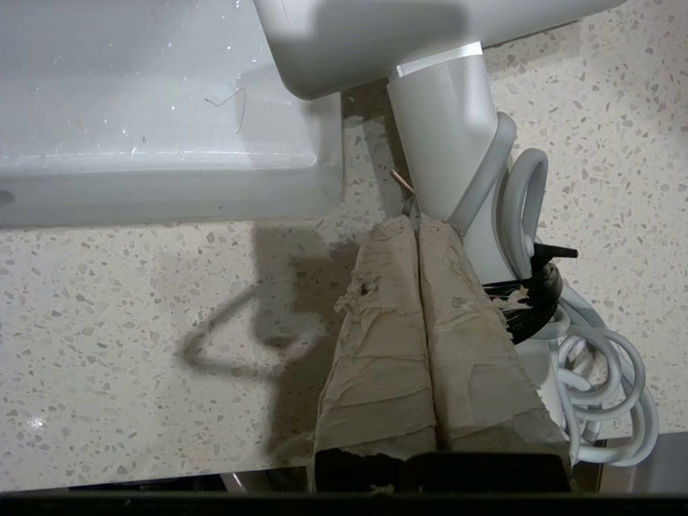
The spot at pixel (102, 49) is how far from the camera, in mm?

Maybe 300 mm.

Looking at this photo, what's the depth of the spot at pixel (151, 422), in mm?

Estimated at 223 mm.

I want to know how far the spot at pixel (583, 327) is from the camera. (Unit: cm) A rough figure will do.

The depth is 20 cm.

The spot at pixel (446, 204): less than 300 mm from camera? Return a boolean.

true

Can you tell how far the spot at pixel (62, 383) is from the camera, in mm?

Somewhere near 217 mm.

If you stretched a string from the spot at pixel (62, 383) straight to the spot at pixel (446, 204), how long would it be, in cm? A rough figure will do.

That's roughly 19 cm.

